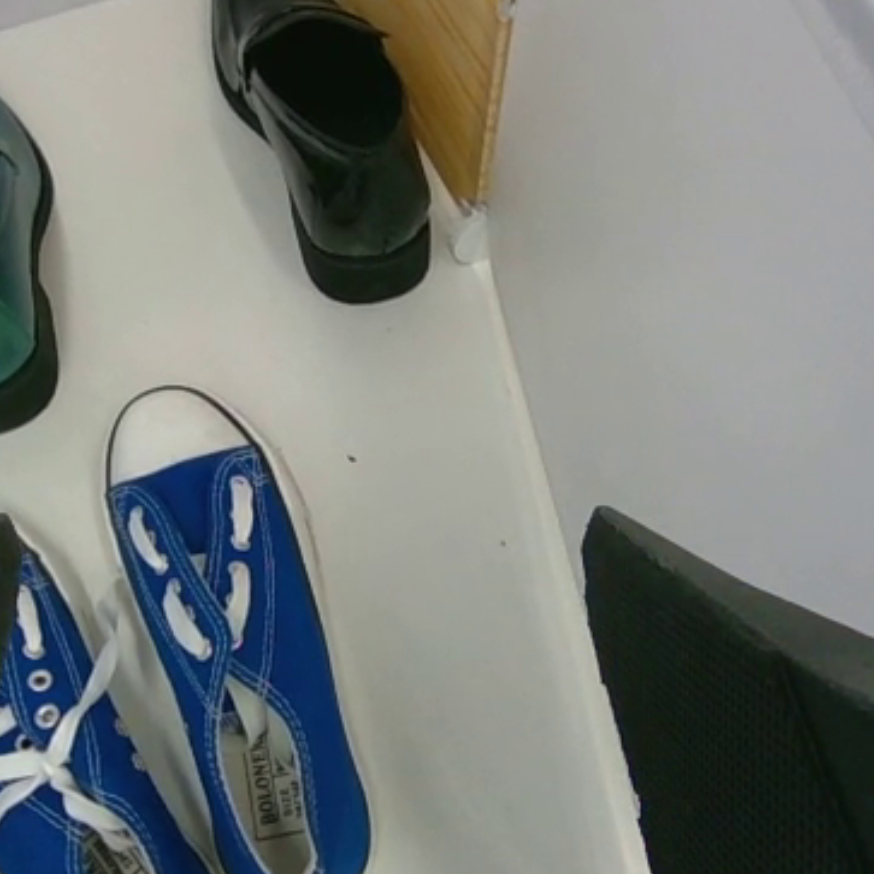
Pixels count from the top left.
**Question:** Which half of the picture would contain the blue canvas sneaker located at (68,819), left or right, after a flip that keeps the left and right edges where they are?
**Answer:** Left

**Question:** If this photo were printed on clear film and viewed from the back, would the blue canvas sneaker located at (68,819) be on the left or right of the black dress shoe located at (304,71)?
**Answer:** Right

